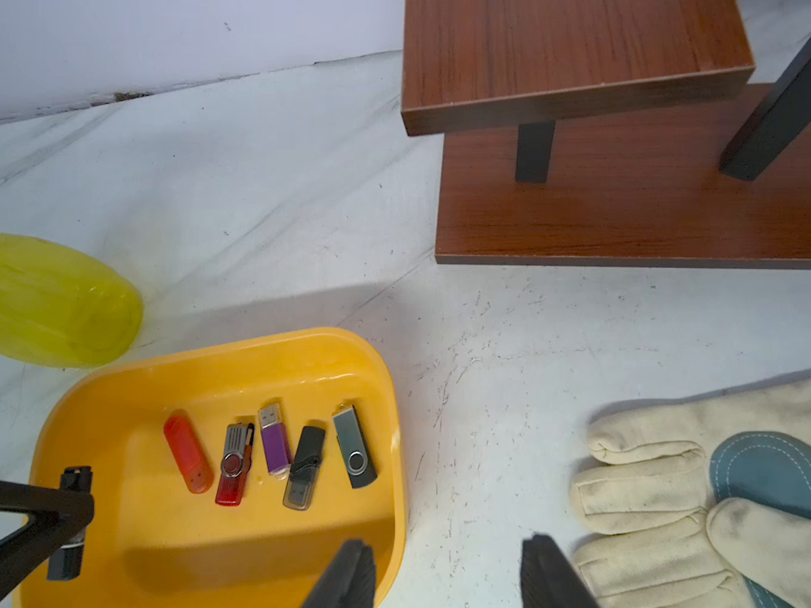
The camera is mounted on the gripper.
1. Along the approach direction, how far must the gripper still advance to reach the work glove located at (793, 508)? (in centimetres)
Approx. 11.9cm.
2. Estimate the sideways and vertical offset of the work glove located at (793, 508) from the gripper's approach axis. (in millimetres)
The sideways and vertical offset from the gripper's axis to the work glove located at (793, 508) is 218mm to the right and 118mm down.
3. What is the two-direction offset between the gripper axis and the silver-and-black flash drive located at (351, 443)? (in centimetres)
To center the silver-and-black flash drive located at (351, 443) on the tool axis, the gripper moves 6.9cm to the left and 11.4cm down.
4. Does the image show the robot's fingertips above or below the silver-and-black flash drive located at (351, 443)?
In the image, the robot's fingertips are below the silver-and-black flash drive located at (351, 443).
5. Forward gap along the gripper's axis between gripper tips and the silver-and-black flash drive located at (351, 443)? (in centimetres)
Something like 16.7cm.
